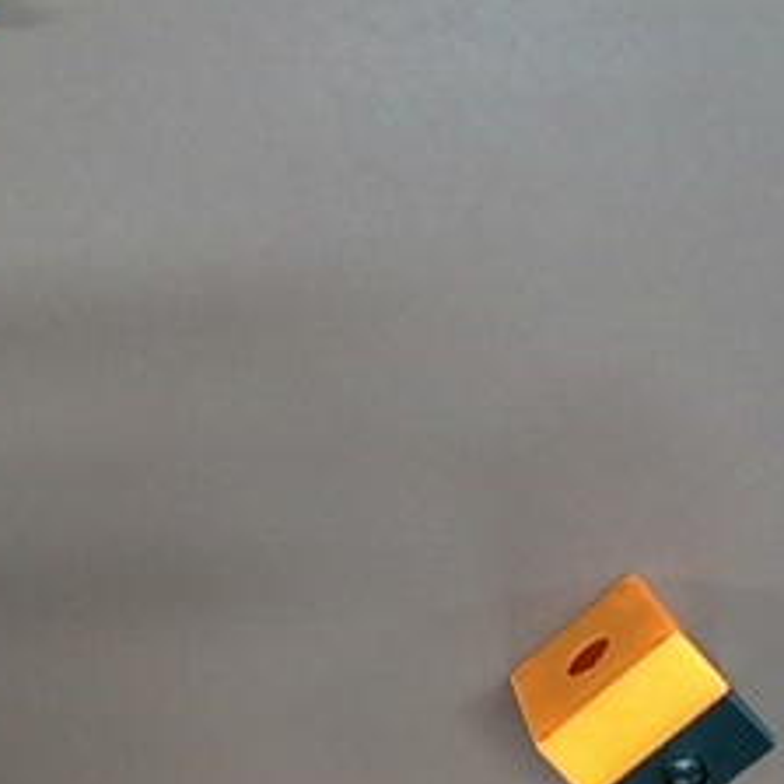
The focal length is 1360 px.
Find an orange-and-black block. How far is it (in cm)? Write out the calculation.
Pixel: (642, 722)
Edges: (563, 774), (706, 656)
Size in the image = √((706 − 563)² + (774 − 656)²) = 185 px
Real size ≈ 7.3 cm
Distance = focal length × real size ÷ size in the image = 1360 × 7.3 ÷ 185 = 53.7 cm
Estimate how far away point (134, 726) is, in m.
0.615
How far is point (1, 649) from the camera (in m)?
0.604
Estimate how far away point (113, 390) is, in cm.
56.9
